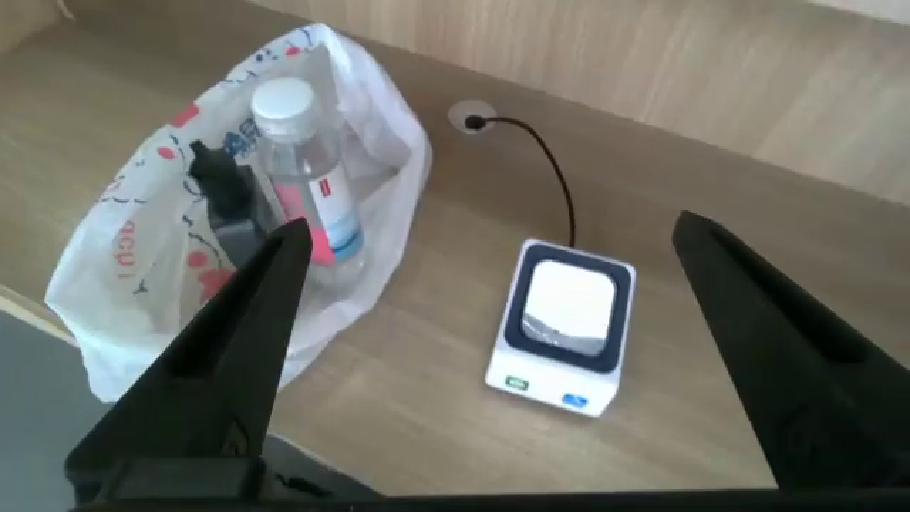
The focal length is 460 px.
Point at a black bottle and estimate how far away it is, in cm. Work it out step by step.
Position in the image: (225, 179)
Opposite edges: (208, 208), (257, 187)
Size in the image = sqrt((257 - 208)^2 + (208 - 187)^2) = 53 px
Actual size ≈ 4.0 cm
Distance = focal length * actual size / size in the image = 460 * 4.0 / 53 = 34.7 cm
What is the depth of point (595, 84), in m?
0.535
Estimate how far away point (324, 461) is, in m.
0.352
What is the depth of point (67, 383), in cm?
106.3
